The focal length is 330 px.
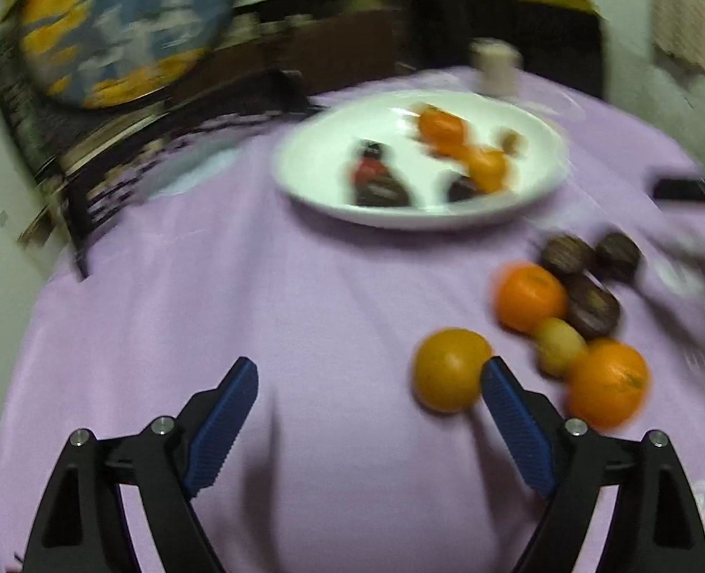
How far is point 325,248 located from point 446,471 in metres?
0.160

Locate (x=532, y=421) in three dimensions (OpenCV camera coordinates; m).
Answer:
(0.048, 0.037, 0.072)

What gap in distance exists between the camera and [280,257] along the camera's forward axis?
224 mm

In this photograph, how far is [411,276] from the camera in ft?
0.632

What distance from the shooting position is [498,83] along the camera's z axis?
0.375m

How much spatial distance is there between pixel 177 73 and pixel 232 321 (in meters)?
0.335

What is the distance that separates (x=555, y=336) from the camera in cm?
12.7

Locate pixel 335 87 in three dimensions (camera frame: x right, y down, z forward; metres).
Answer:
(-0.066, -0.680, 0.962)

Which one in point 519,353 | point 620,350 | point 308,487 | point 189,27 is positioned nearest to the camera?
point 620,350

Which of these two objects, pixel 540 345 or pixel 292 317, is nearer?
pixel 540 345

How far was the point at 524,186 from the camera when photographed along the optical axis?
22.0 cm

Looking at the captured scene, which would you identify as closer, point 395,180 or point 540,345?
point 540,345

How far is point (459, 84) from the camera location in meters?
0.457

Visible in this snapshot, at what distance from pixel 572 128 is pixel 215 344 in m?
0.435

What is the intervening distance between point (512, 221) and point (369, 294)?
11.7 centimetres

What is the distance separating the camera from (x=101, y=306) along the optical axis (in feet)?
0.779

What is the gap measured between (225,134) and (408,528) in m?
0.474

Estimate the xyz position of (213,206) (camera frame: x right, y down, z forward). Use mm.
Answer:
(-145, -81, 307)

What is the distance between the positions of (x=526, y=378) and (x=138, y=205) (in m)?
0.458

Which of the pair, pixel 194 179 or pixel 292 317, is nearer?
pixel 292 317

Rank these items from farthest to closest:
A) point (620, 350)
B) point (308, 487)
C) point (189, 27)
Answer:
point (189, 27), point (308, 487), point (620, 350)

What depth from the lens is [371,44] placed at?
872 millimetres

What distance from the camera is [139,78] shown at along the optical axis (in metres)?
0.267
